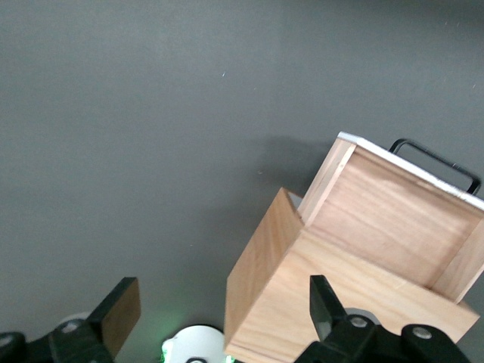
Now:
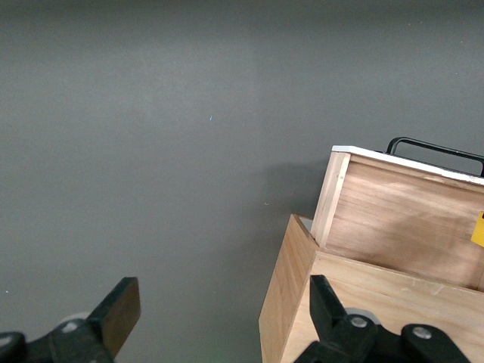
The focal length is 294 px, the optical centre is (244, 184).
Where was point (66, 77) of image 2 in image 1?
out of view
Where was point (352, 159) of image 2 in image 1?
[355, 150]
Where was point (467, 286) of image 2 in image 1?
[424, 285]
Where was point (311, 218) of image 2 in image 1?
[300, 196]
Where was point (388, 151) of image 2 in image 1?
[391, 150]
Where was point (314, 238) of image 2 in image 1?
[300, 216]
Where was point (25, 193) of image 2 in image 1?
[14, 108]
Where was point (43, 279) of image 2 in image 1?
[23, 200]
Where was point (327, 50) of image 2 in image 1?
[357, 30]
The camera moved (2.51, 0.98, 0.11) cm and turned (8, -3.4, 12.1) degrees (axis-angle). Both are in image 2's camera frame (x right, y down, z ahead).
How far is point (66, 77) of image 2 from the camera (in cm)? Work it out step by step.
Match in image 1: out of view, so can't triangulate
Depth by eye ≈ 55.8 cm
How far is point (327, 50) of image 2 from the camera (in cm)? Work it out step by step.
Match in image 1: (357, 30)
Lens distortion: small
With the camera's turn undone = (357, 30) rotated by (-8, 3.4, -12.1) degrees = (340, 56)
Disparity in x = 340 − 327 = 13 px
Pixels from centre = 340 − 244 = 96 px
Depth = (focal length × move right − pixels from centre × move ahead) ÷ disparity = (294 × 2.51 − 96 × 0.11) ÷ 13 = (737.94 − 10.56) ÷ 13 = 727.38 ÷ 13 = 56.0 cm
